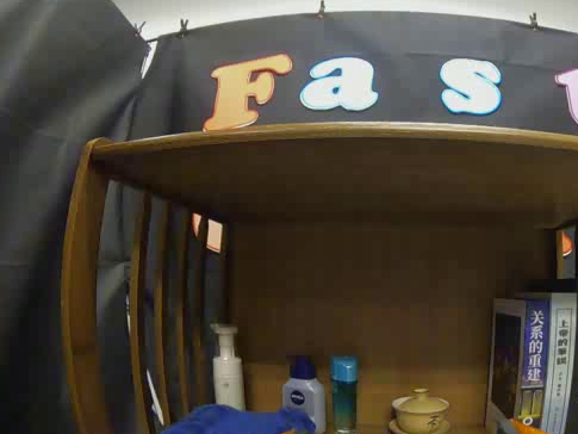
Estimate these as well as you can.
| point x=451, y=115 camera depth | 98.2 centimetres |
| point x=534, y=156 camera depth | 26.1 centimetres |
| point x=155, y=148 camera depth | 31.7 centimetres |
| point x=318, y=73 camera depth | 110.4 centimetres |
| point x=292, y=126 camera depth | 28.8 centimetres |
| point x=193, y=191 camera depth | 45.0 centimetres |
